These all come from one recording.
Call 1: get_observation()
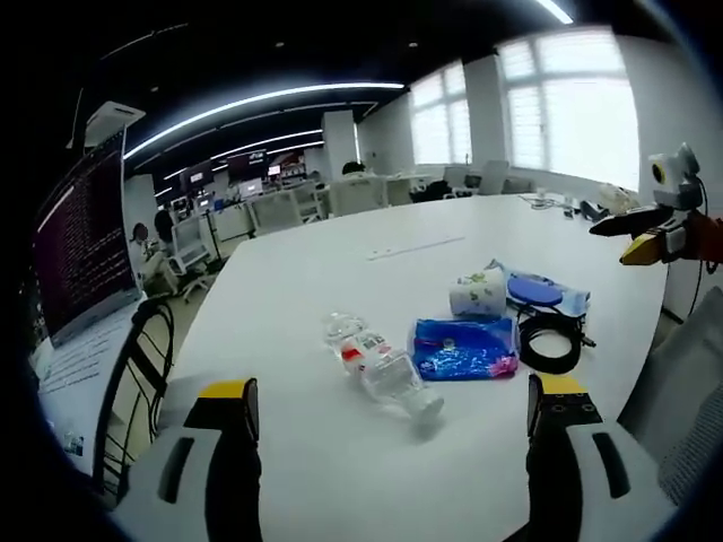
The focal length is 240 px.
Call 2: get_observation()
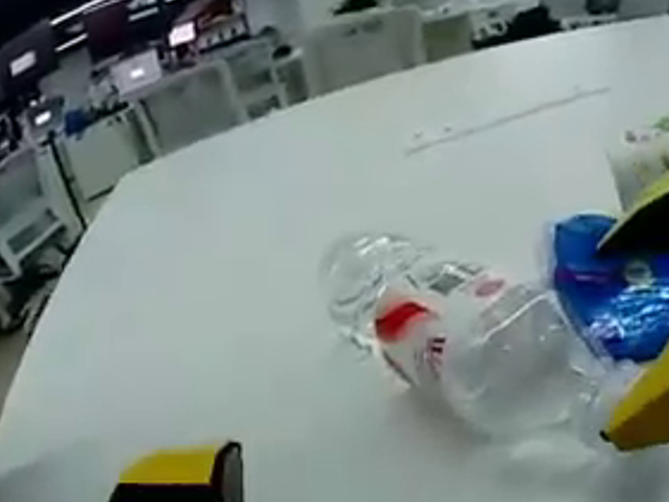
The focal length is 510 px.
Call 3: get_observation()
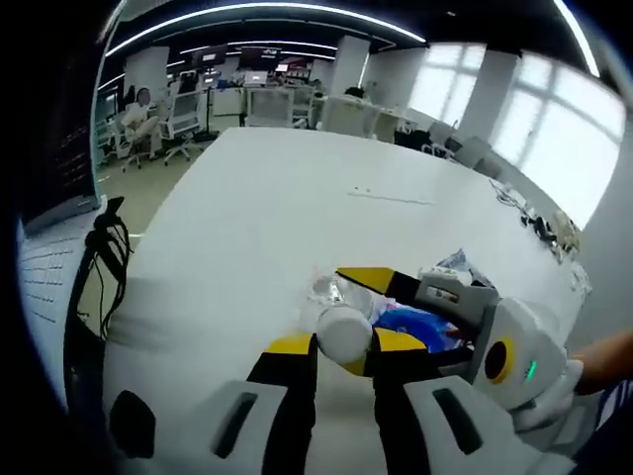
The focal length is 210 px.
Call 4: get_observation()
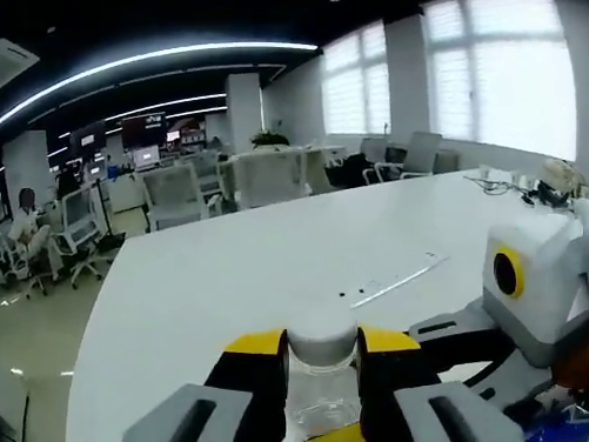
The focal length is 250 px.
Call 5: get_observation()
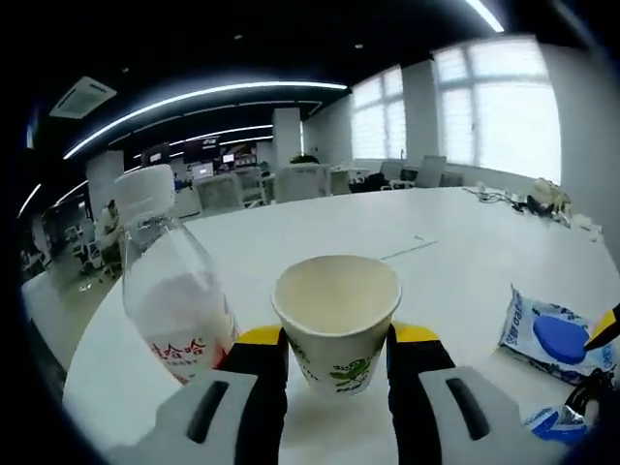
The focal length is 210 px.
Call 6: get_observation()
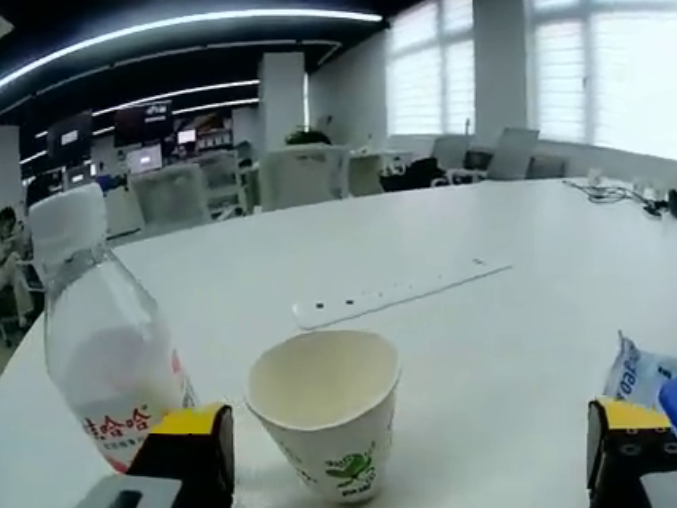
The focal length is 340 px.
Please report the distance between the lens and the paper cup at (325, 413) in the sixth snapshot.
The paper cup at (325, 413) in the sixth snapshot appears at a camera distance of 0.17 metres.

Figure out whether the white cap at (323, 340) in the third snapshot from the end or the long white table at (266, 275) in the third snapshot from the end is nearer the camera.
Weighing the long white table at (266, 275) in the third snapshot from the end against the white cap at (323, 340) in the third snapshot from the end for camera distance, the nearer is the white cap.

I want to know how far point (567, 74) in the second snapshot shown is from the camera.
The distance between the lens and point (567, 74) in the second snapshot shown is 0.69 metres.

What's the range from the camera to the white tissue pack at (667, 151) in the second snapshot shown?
The camera's distance to the white tissue pack at (667, 151) in the second snapshot shown comes out to 0.24 metres.

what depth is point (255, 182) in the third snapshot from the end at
In camera coordinates, point (255, 182) in the third snapshot from the end has a depth of 1.83 metres.

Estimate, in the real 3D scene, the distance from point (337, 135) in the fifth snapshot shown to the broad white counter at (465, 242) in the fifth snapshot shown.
The segment joining point (337, 135) in the fifth snapshot shown and the broad white counter at (465, 242) in the fifth snapshot shown has a length of 5.07 metres.

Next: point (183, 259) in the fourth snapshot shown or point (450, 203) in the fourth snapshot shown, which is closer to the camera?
Of point (183, 259) in the fourth snapshot shown and point (450, 203) in the fourth snapshot shown, the lower depth value goes to point (183, 259) in the fourth snapshot shown.

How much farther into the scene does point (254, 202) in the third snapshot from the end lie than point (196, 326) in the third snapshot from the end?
Seen from the camera, point (254, 202) in the third snapshot from the end lies further off than point (196, 326) in the third snapshot from the end by about 1.50 metres.

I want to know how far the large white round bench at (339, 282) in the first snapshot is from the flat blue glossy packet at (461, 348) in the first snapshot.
A straight line from the large white round bench at (339, 282) in the first snapshot to the flat blue glossy packet at (461, 348) in the first snapshot would be 0.30 metres long.

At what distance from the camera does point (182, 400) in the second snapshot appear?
The picture puts point (182, 400) in the second snapshot at a depth of 0.28 metres.

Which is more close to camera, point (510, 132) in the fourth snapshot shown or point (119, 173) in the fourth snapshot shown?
Of point (119, 173) in the fourth snapshot shown and point (510, 132) in the fourth snapshot shown, the one nearer the lens is point (510, 132) in the fourth snapshot shown.

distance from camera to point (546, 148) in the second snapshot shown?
Point (546, 148) in the second snapshot shown has a depth from the camera of 0.43 metres.

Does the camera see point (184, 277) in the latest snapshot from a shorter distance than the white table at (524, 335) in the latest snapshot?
No

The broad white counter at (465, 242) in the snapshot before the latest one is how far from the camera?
In camera coordinates, the broad white counter at (465, 242) in the snapshot before the latest one has a depth of 0.39 metres.

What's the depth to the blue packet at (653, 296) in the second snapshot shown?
The distance from the camera to the blue packet at (653, 296) in the second snapshot shown is 0.20 metres.

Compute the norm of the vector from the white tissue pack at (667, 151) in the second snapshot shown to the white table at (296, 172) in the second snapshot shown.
The distance separating the white tissue pack at (667, 151) in the second snapshot shown and the white table at (296, 172) in the second snapshot shown is roughly 0.44 metres.

